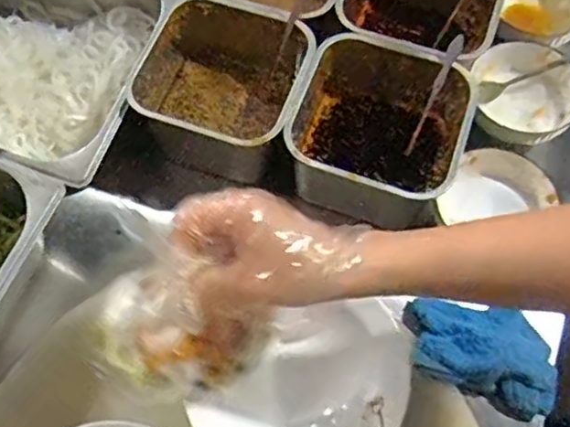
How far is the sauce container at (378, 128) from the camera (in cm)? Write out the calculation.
Edge pixels: (304, 90), (466, 139)
Physical size ≈ 16.9 cm
Size in the image = √((466 − 304)² + (139 − 90)²) = 169 px
Focal length ≈ 660 px
Depth = focal length × physical size ÷ size in the image = 660 × 16.9 ÷ 169 = 66.0 cm
